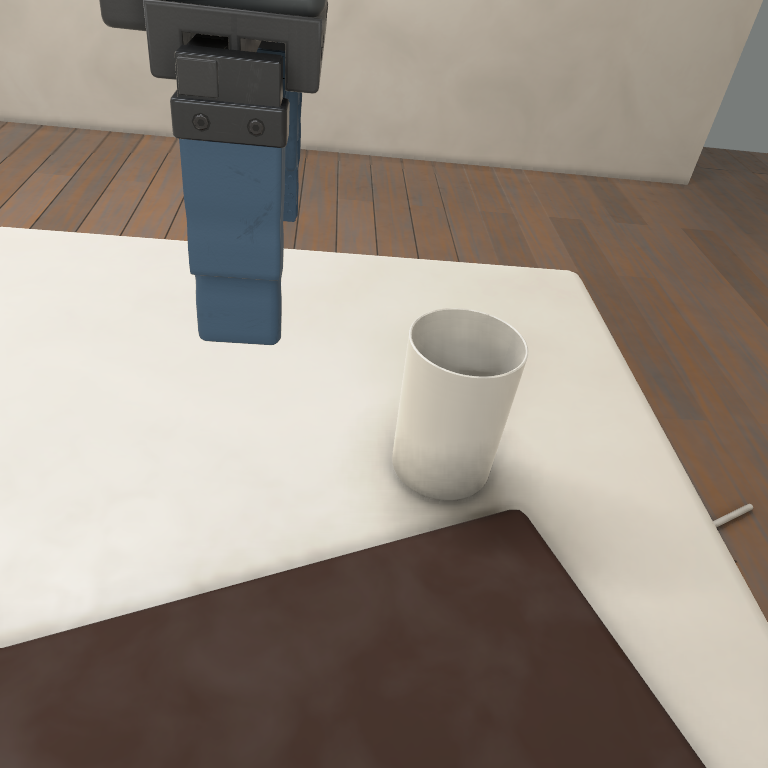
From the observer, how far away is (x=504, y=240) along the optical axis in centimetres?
243.9

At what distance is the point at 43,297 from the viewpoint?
0.536 metres

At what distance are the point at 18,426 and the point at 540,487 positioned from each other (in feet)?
1.104

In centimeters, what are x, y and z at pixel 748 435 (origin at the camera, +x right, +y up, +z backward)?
(93.4, -13.2, -170.3)

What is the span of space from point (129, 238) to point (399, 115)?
2.478m

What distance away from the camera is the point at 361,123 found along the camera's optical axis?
113.30 inches

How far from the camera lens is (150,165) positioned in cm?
261.7

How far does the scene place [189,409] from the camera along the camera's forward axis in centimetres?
45.2

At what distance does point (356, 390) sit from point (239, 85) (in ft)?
1.047

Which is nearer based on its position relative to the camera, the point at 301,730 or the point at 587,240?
the point at 301,730

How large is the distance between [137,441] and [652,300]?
6.862ft

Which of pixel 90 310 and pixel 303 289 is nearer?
pixel 90 310

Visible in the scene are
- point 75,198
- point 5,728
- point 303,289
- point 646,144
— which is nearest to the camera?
point 5,728

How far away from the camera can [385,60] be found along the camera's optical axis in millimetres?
2724

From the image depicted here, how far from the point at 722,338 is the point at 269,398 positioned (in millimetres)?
1962

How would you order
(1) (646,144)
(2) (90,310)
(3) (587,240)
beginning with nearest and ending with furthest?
1. (2) (90,310)
2. (3) (587,240)
3. (1) (646,144)

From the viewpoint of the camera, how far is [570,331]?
0.583 metres

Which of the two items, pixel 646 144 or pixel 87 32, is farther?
pixel 646 144

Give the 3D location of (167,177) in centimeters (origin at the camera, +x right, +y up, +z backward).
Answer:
(-83.0, 79.1, -254.6)

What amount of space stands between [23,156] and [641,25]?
8.187 feet

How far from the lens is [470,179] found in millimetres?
2873

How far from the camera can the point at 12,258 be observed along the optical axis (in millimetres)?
577

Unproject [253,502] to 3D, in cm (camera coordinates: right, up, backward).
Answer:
(-7.8, -7.1, -39.6)
